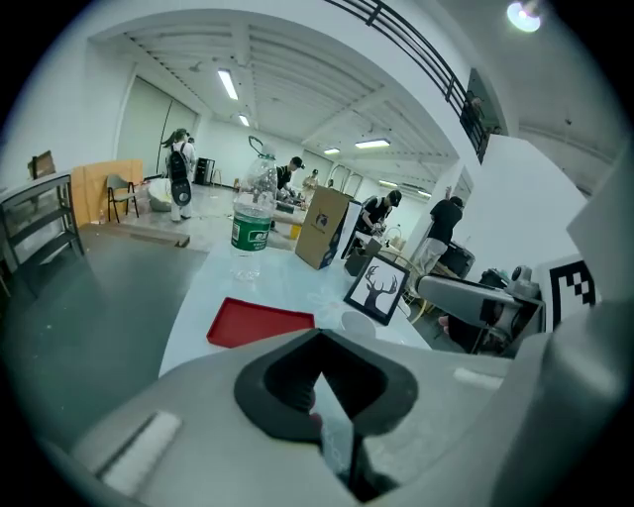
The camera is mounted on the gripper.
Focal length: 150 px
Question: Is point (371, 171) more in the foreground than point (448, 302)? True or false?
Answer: False.

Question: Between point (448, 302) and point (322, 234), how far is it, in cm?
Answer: 41.7 cm.

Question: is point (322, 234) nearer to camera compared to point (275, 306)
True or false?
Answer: False.

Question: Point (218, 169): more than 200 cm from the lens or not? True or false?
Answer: True.

